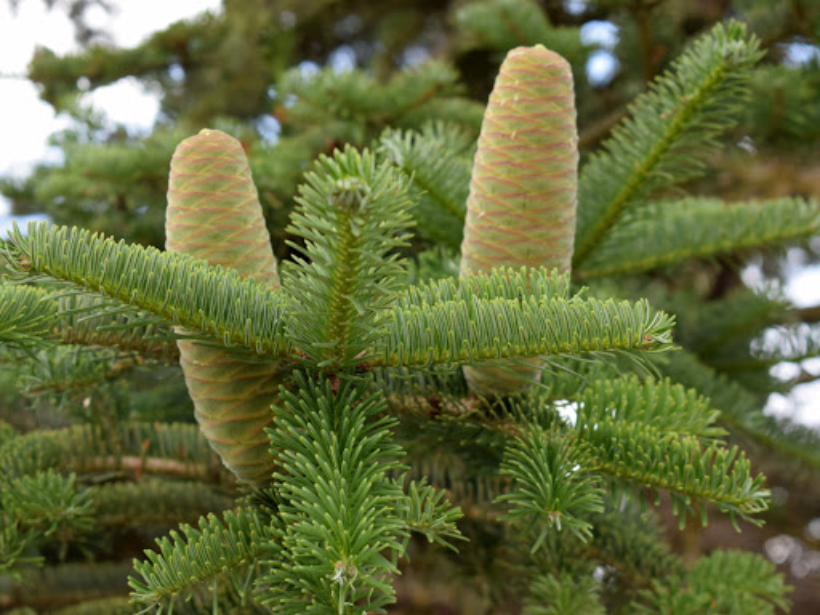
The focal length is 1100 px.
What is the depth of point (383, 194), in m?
0.398
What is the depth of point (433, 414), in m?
0.550
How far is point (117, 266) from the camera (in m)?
0.425
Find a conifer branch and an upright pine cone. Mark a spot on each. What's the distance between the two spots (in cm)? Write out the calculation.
Conifer branch: at (519, 329), depth ≈ 44.6 cm
Upright pine cone: at (242, 249), depth ≈ 49.1 cm
Difference in the image plane ≈ 12.4 cm
Depth difference = 49.1 - 44.6 = 4.5 cm
Straight-line distance = √(difference in the image plane² + depth difference²) = √(12.4² + 4.5²) = 13.2 cm
